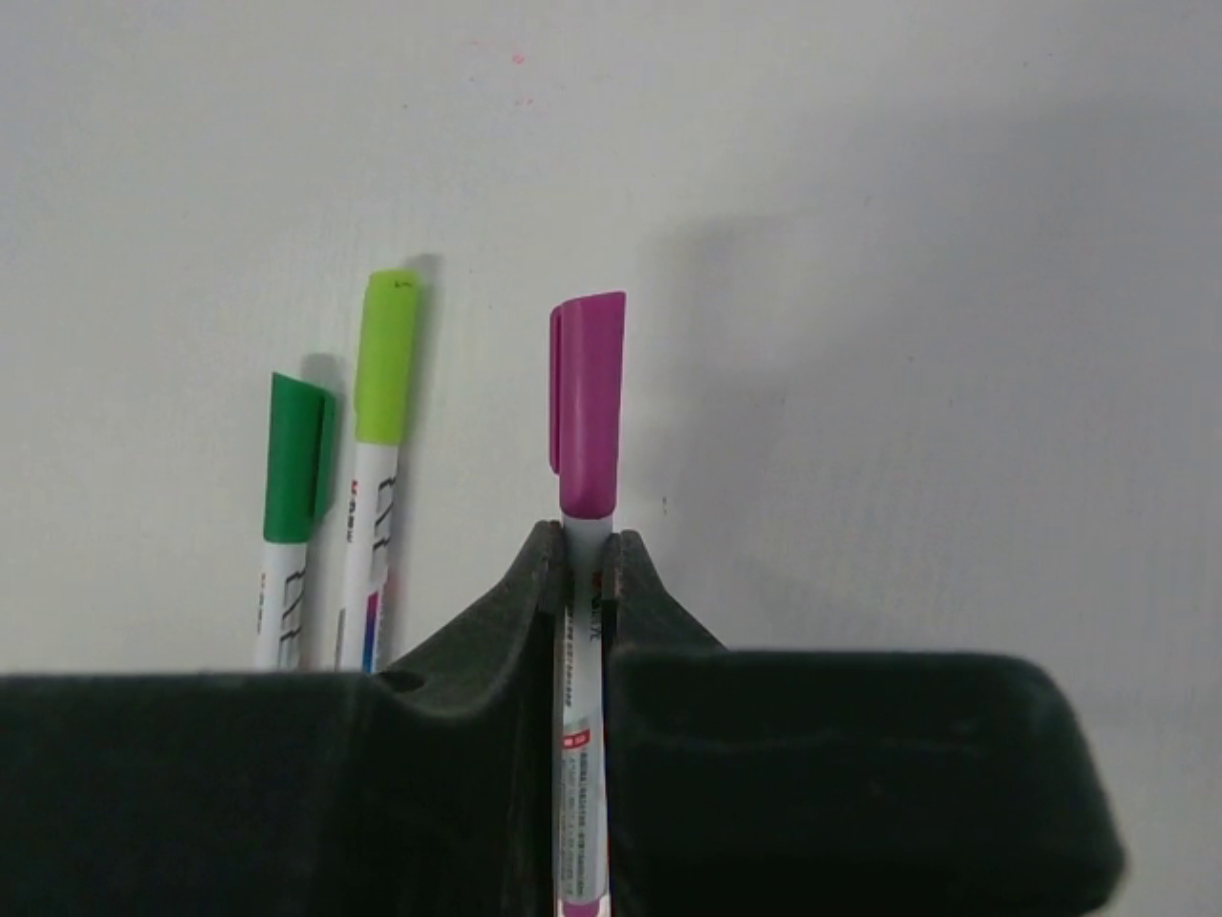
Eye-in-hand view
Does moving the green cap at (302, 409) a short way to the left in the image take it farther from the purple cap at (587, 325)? Yes.
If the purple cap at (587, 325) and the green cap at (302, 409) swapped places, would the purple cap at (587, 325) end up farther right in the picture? No.
